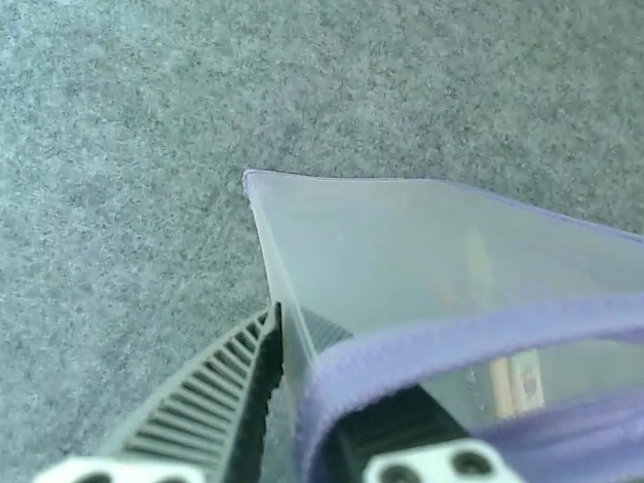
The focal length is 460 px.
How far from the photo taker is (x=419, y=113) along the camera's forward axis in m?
0.307

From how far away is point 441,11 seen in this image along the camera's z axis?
318mm

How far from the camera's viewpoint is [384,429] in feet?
0.270

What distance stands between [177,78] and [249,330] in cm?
20.8

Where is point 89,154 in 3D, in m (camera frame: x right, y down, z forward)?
(-0.131, -0.049, 0.263)

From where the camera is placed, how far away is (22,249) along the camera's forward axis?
0.251m

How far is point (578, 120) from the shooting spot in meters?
0.332

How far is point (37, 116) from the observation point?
260mm

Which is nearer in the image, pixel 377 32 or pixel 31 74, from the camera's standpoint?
pixel 31 74

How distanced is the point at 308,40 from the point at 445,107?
100 mm

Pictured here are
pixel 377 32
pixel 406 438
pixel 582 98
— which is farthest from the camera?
pixel 582 98

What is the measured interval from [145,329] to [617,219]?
12.63 inches

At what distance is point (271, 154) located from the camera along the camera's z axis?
28.4 centimetres

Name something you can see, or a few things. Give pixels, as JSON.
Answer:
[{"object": "translucent purple plastic pouch", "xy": [424, 254]}]

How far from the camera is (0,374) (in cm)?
24.3

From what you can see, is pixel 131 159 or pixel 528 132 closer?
pixel 131 159

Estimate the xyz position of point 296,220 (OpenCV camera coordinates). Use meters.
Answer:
(-0.014, -0.012, 0.260)

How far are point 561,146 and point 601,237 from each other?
0.069 metres
